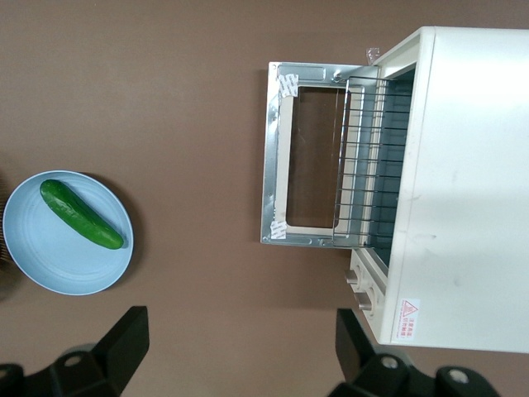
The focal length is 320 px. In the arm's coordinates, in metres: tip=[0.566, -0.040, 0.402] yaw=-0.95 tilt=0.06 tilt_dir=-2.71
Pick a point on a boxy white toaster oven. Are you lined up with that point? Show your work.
Boxy white toaster oven: pixel (463, 190)
Going straight down, the gripper lands at: (265, 189)
Offset right in the picture ≈ 0.216 m
Offset up in the picture ≈ 0.022 m
Picture right, in the arm's axes = (cos(yaw), sin(yaw)) = (cos(-0.95), sin(-0.95)) = (0.582, -0.813)
Picture up, in the arm's axes = (-sin(yaw), cos(yaw)) = (0.813, 0.582)
Move = offset right * picture right + offset up * picture up = 0.216 * (0.582, -0.813) + 0.022 * (0.813, 0.582) = (0.144, -0.163) m
New position = tip + move = (0.566, -0.040) + (0.144, -0.163) = (0.710, -0.203) m
Length of the move = sqrt(0.144^2 + (-0.163)^2) = 0.217 m
Lined up (within 0.02 m)? 0.217 >= 0.02, so no
